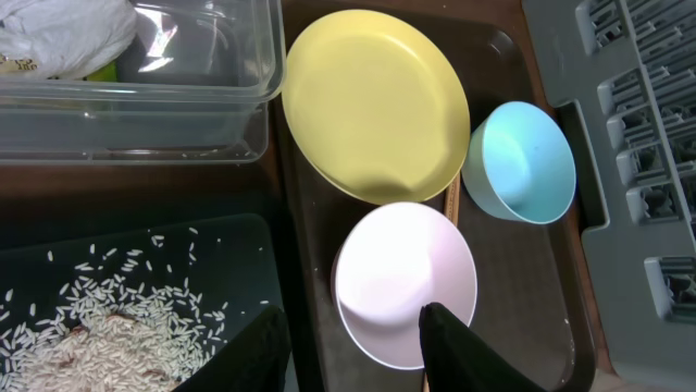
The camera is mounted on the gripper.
- Estimate the sideways and vertical offset of the green-yellow wrapper near <100, 72> from the gripper's line of sight. Round it.
- Relative to where the gripper currently aims, the green-yellow wrapper near <100, 72> lies 17 cm to the left and 4 cm up.
- Along the gripper's axis, how far is the green-yellow wrapper near <100, 72> ahead of the jaws? Round it.
- Measured along the approach axis, the fingertips are short of the green-yellow wrapper near <100, 72> by 18 cm.
